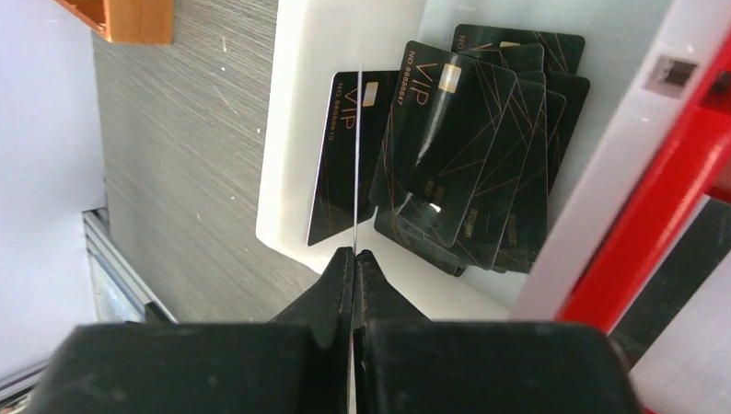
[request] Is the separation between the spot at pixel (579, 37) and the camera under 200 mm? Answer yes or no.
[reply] Yes.
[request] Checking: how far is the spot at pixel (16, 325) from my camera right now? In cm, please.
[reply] 61.9 cm.
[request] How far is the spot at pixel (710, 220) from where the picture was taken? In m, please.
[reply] 0.128 m.
